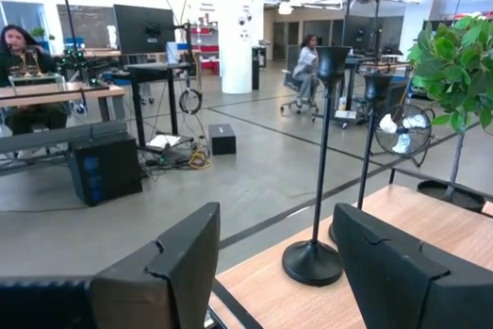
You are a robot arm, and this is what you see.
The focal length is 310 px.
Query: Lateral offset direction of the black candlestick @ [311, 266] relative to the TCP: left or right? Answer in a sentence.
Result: Horizontally, the black candlestick @ [311, 266] is offset from the gripper to the right.
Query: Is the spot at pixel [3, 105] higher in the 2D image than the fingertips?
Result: Yes.
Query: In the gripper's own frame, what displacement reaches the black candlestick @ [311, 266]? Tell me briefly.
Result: Shift 2.1 in right, 6.3 in down and 6.7 in forward.
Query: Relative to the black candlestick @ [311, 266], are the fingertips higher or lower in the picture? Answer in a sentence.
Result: In the picture, the fingertips appear higher than the black candlestick @ [311, 266].
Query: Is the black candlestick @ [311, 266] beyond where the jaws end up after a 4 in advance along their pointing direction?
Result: yes
